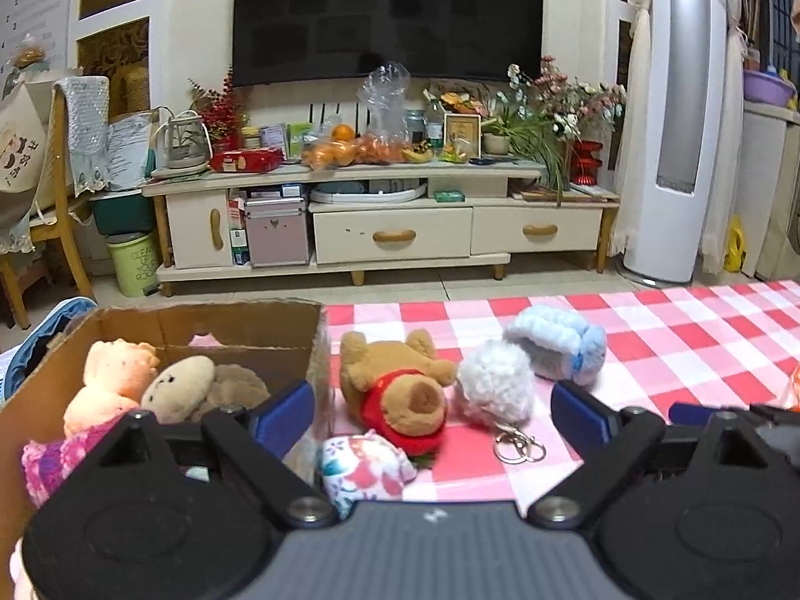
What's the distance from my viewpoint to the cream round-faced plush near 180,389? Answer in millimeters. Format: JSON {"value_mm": 200}
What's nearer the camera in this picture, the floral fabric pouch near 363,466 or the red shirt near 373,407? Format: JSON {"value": "floral fabric pouch"}
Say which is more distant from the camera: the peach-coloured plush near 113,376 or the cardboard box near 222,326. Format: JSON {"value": "cardboard box"}
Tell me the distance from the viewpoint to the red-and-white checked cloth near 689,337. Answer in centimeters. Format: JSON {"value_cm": 43.9}
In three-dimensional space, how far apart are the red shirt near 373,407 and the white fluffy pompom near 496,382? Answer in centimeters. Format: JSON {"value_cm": 9.1}
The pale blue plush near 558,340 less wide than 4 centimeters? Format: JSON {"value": false}
